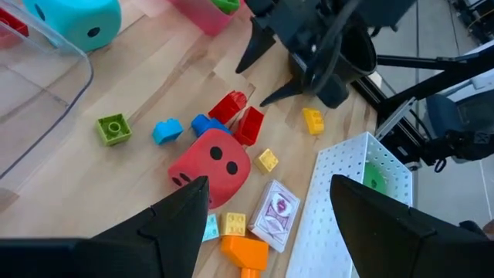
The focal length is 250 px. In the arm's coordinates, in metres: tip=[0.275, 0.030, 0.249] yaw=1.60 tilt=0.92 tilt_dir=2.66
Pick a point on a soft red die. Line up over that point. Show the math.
Soft red die: pixel (210, 164)
Going straight down, the gripper lands at: (145, 227)
Gap right in the picture ≈ 0.048 m
Gap up in the picture ≈ 0.072 m
Picture right, in the arm's axes = (cos(yaw), sin(yaw)) = (cos(1.60), sin(1.60)) = (-0.029, 1.000)
Picture up, in the arm's axes = (-sin(yaw), cos(yaw)) = (-1.000, -0.029)
Move = gap right × picture right + gap up × picture up = 0.048 × (-0.029, 1.000) + 0.072 × (-1.000, -0.029) = (-0.073, 0.046) m
Target = tip + move = (0.275, 0.030) + (-0.073, 0.046) = (0.202, 0.076) m
Distance to move = √((-0.073)² + 0.046²) = 0.086 m
Lined up already (within 0.02 m)? 0.086 ≥ 0.02, so no
